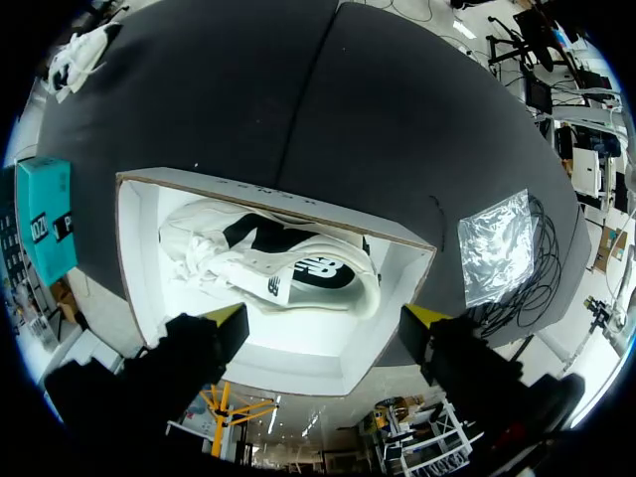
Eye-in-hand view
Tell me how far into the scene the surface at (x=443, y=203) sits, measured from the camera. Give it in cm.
The camera is 29.3 cm from the surface at (x=443, y=203).

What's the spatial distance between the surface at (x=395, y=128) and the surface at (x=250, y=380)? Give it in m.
roughly 0.442 m

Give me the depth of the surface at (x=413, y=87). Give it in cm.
23.5 cm or so.

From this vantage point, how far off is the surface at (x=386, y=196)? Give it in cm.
Depth: 28.3 cm.

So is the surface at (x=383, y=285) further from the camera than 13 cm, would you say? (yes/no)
Yes.

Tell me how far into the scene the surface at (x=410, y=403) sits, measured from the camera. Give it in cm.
It's 176.5 cm away.

